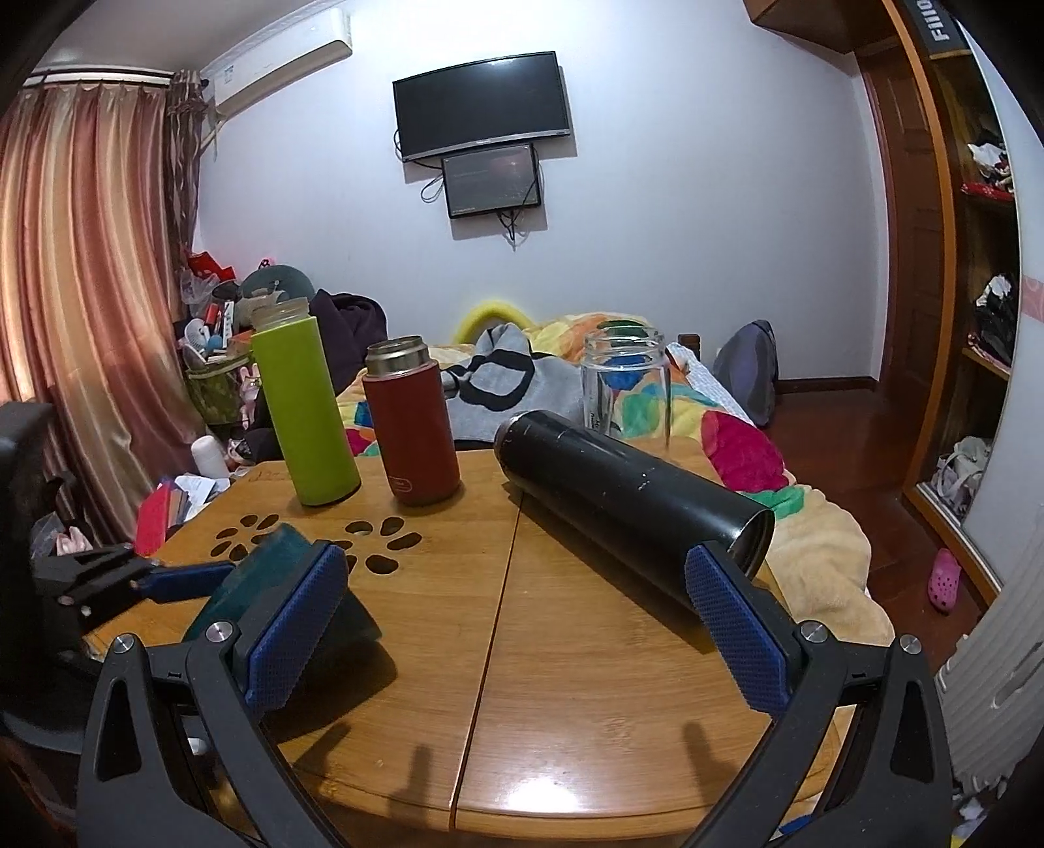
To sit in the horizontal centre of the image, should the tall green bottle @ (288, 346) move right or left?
right
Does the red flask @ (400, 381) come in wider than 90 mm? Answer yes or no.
No.
